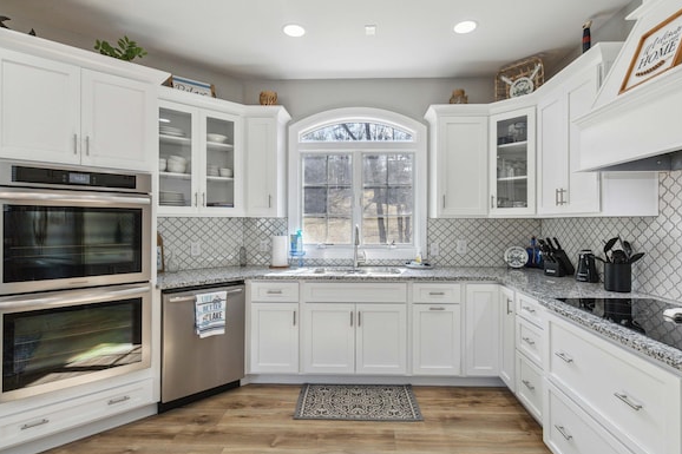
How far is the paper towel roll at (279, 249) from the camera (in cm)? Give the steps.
Opposite edges: (280, 235), (279, 267)
True size ≈ 30.2 cm
Size in the image = √((280 − 279)² + (267 − 235)²) = 32 px
Focal length ≈ 370 px
Distance = focal length × true size ÷ size in the image = 370 × 30.2 ÷ 32 = 349.2 cm
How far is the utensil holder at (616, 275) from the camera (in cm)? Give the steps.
Opposite edges: (617, 262), (617, 292)
True size ≈ 18.2 cm
Size in the image = 292 − 262 = 30 px
Distance = focal length × true size ÷ size in the image = 370 × 18.2 ÷ 30 = 224.5 cm
